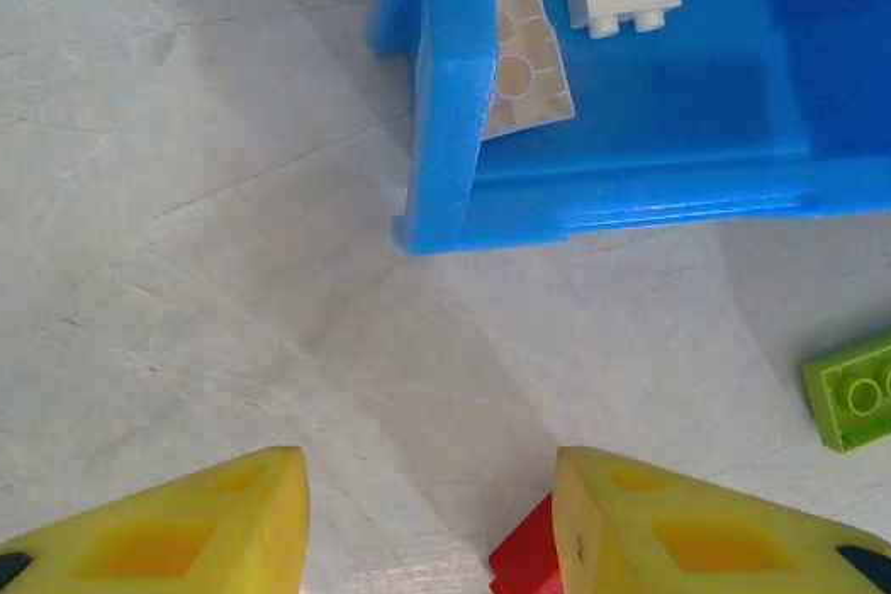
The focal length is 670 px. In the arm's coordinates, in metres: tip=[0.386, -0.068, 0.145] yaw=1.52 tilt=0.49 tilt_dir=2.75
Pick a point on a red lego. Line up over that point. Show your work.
Red lego: at (526, 584)
Where the gripper would land: (360, 344)
Offset right in the image ~ 0.049 m
Offset up in the image ~ -0.072 m
Image right, in the arm's axes = (cos(yaw), sin(yaw)) = (cos(1.52), sin(1.52)) = (0.051, 0.999)
Image up, in the arm's axes = (-sin(yaw), cos(yaw)) = (-0.999, 0.051)
Move = offset right * image right + offset up * image up = 0.049 * (0.051, 0.999) + (-0.072) * (-0.999, 0.051) = (0.074, 0.045) m
New position = tip + move = (0.386, -0.068) + (0.074, 0.045) = (0.460, -0.023) m
Distance to move = sqrt(0.074**2 + 0.045**2) = 0.087 m
Already lined up (within 0.02 m)? 0.087 >= 0.02, so no
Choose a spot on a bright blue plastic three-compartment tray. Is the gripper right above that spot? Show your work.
Bright blue plastic three-compartment tray: at (805, 89)
Where the gripper would land: (360, 344)
Offset right in the image ~ 0.147 m
Offset up in the image ~ 0.083 m
Image right, in the arm's axes = (cos(yaw), sin(yaw)) = (cos(1.52), sin(1.52)) = (0.051, 0.999)
Image up, in the arm's axes = (-sin(yaw), cos(yaw)) = (-0.999, 0.051)
Move = offset right * image right + offset up * image up = 0.147 * (0.051, 0.999) + 0.083 * (-0.999, 0.051) = (-0.075, 0.151) m
New position = tip + move = (0.386, -0.068) + (-0.075, 0.151) = (0.311, 0.083) m
Distance to move = sqrt((-0.075)**2 + 0.151**2) = 0.169 m
Lined up (within 0.02 m)? 0.169 >= 0.02, so no
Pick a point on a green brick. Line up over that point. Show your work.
Green brick: at (881, 386)
Where the gripper would land: (360, 344)
Offset right in the image ~ 0.183 m
Offset up in the image ~ -0.020 m
Image right, in the arm's axes = (cos(yaw), sin(yaw)) = (cos(1.52), sin(1.52)) = (0.051, 0.999)
Image up, in the arm's axes = (-sin(yaw), cos(yaw)) = (-0.999, 0.051)
Move = offset right * image right + offset up * image up = 0.183 * (0.051, 0.999) + (-0.020) * (-0.999, 0.051) = (0.029, 0.182) m
New position = tip + move = (0.386, -0.068) + (0.029, 0.182) = (0.415, 0.114) m
Distance to move = sqrt(0.029**2 + 0.182**2) = 0.184 m
Already lined up (within 0.02 m)? 0.184 >= 0.02, so no
